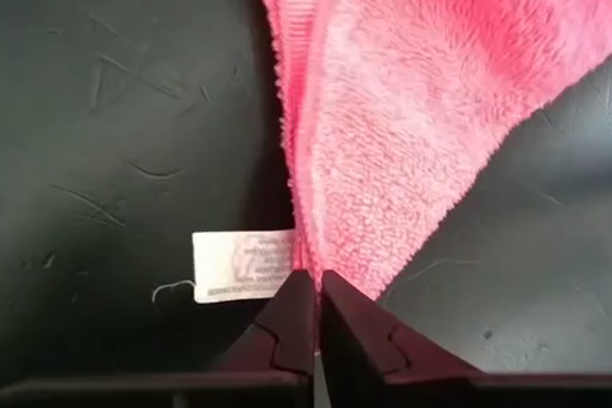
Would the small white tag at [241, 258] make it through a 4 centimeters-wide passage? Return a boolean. True
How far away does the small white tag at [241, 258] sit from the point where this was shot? 12.1 centimeters.
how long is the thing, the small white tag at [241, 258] 2.8 centimeters.
